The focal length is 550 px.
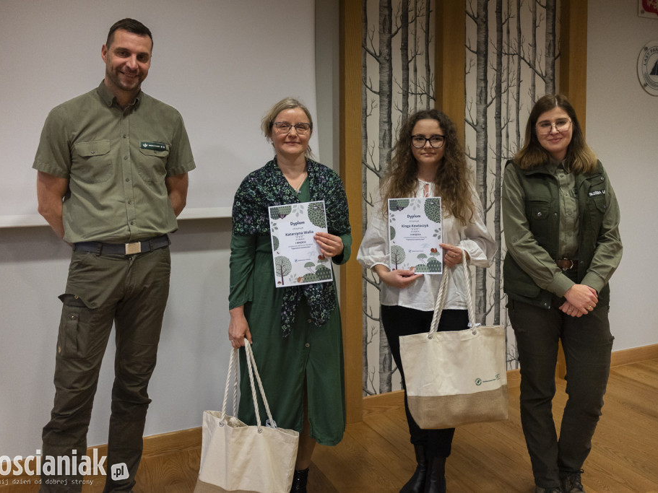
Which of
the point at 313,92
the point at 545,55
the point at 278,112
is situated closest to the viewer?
the point at 278,112

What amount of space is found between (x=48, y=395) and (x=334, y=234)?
61.2 inches

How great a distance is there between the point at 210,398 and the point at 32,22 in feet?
6.19

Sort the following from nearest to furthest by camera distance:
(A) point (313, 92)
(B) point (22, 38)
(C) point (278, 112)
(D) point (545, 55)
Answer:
(C) point (278, 112) → (B) point (22, 38) → (A) point (313, 92) → (D) point (545, 55)

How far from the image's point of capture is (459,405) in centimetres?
193

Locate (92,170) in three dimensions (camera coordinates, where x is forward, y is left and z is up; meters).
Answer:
(1.97, 0.84, 0.27)

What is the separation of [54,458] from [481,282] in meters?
2.43

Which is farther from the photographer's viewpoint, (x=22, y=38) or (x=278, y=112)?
(x=22, y=38)

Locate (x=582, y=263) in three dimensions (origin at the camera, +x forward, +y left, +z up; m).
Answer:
(2.07, -0.96, -0.07)

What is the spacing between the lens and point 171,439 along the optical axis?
8.99 ft

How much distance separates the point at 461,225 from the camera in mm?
2082

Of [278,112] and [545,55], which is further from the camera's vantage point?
[545,55]

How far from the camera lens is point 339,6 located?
2.88m

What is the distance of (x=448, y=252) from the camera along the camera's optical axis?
203 cm

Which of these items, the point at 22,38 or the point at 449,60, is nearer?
the point at 22,38

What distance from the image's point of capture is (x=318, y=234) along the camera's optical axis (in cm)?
190

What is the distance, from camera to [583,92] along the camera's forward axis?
349 cm

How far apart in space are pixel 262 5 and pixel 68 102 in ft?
3.75

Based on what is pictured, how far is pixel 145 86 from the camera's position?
8.21 feet

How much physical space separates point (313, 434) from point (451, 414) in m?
0.51

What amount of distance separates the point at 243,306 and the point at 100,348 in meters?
0.56

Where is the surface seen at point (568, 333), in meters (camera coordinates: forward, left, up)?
(2.13, -0.94, -0.34)

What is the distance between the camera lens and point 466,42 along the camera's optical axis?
3230mm
